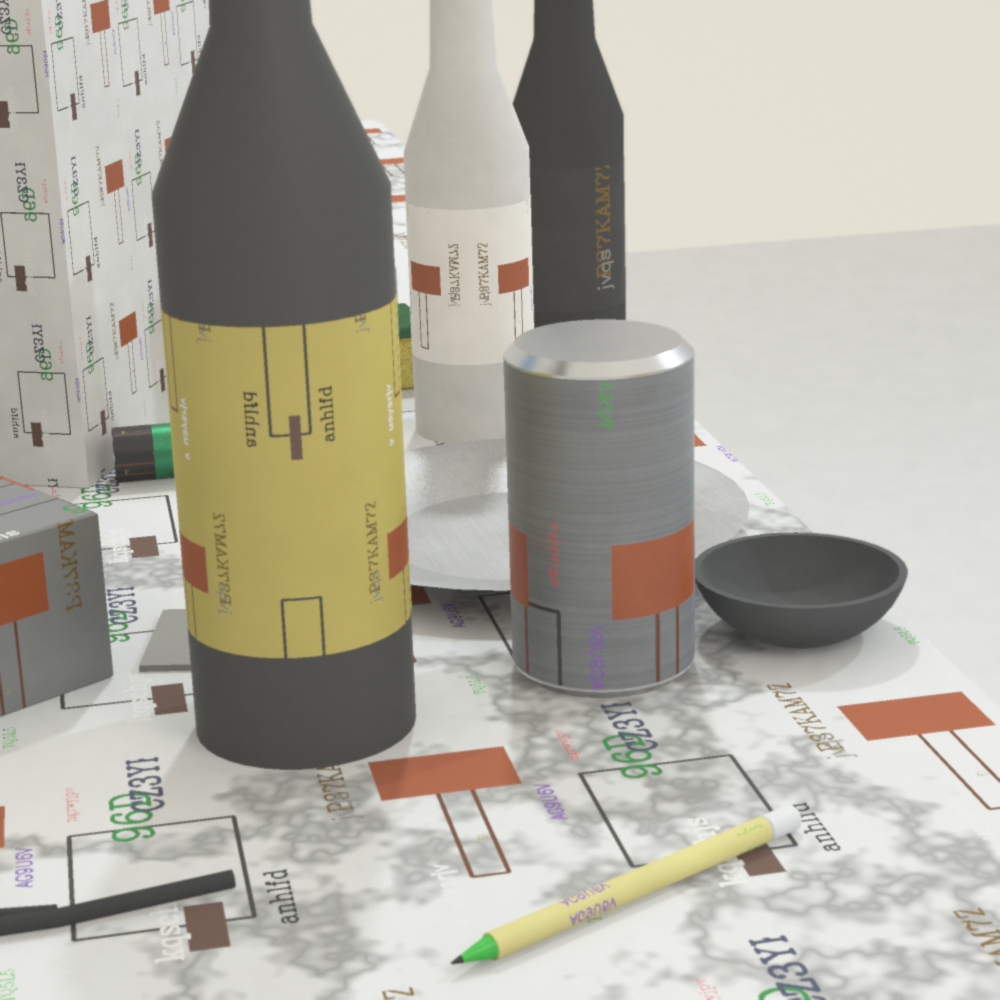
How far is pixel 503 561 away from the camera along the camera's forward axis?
876mm

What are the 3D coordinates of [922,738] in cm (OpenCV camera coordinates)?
(14.1, 7.9, 71.6)

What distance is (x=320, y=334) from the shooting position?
0.664m

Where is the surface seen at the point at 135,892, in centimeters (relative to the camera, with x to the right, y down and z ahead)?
(-10.5, 11.4, 62.2)

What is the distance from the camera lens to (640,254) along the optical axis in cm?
561.7

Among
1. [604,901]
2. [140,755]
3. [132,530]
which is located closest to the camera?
[604,901]

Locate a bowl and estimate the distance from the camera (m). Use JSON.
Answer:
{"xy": [800, 582], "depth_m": 0.831}

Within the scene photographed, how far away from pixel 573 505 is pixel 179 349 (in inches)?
5.71

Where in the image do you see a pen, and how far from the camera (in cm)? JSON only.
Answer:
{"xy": [631, 886], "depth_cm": 61.5}

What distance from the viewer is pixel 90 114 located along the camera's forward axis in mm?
976

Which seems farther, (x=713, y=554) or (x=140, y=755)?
(x=713, y=554)

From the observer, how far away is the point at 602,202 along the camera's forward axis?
1.106 metres

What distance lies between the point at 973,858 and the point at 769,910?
2.73 inches

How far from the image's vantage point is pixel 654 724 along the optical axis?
0.733 meters

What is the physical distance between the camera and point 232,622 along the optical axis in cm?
69.6

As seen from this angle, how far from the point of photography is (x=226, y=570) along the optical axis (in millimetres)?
691

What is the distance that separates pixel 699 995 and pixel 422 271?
0.519m

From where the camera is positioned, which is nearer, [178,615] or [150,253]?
[178,615]

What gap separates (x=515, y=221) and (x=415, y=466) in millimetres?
133
